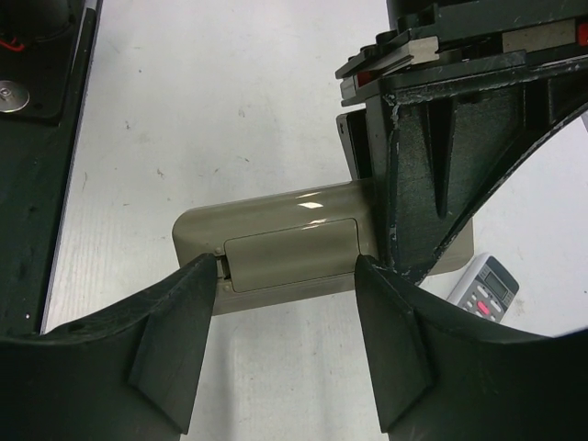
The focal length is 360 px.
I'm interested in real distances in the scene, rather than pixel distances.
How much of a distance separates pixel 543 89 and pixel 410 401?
0.116 meters

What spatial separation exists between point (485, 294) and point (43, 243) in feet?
1.270

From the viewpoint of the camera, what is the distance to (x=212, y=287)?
0.457 ft

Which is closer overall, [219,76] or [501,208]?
[219,76]

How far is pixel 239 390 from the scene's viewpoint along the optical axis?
26.5 centimetres

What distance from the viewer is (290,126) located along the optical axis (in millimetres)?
374

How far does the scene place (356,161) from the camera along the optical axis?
6.63 inches

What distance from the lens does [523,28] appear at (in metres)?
0.116

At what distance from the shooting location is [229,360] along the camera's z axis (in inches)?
10.63

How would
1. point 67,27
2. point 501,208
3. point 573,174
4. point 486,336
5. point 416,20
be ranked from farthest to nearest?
1. point 573,174
2. point 501,208
3. point 67,27
4. point 416,20
5. point 486,336

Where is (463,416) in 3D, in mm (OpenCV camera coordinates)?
(30, 34, 62)

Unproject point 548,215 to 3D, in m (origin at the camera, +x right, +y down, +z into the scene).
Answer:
(0.329, -0.005, 0.460)

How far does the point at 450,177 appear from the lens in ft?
0.450

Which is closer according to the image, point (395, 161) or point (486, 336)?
point (486, 336)

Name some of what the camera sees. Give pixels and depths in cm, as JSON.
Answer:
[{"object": "remote control", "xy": [276, 207], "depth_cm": 14.9}, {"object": "back cover", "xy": [289, 250], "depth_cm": 14.8}]

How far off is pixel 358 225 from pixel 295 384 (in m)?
0.183

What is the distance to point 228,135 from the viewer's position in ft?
1.130

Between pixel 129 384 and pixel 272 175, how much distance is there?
28.5 centimetres
